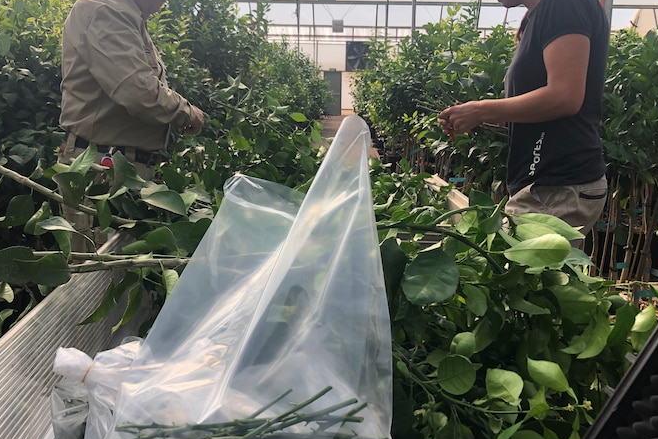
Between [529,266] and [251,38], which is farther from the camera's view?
[251,38]

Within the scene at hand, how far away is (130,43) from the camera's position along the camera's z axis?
2264 millimetres

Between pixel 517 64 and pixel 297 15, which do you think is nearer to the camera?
pixel 517 64

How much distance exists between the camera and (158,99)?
2247mm

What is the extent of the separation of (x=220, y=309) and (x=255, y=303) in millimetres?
50

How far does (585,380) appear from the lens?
2.47 feet

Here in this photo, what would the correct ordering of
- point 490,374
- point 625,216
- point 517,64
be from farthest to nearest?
1. point 625,216
2. point 517,64
3. point 490,374

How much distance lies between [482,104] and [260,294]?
1.51 m

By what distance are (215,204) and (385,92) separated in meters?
5.55

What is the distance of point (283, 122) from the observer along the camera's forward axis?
6.74ft

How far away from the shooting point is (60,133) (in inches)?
105

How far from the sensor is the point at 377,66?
28.1 feet

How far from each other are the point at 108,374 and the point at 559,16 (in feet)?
5.63

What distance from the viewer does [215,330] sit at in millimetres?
574

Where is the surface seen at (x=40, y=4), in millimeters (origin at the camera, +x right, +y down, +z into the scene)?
(-1732, -1291, 3375)

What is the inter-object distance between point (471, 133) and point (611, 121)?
65 centimetres

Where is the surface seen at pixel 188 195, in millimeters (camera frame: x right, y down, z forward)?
(-265, -45, 1074)

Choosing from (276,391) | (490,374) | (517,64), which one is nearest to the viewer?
(276,391)

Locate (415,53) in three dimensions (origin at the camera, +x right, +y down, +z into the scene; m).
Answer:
(0.88, -1.69, 5.82)

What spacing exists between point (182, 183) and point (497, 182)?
201 centimetres

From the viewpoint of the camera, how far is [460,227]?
87 cm

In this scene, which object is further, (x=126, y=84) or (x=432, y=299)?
(x=126, y=84)

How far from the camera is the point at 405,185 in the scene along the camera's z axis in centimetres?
149
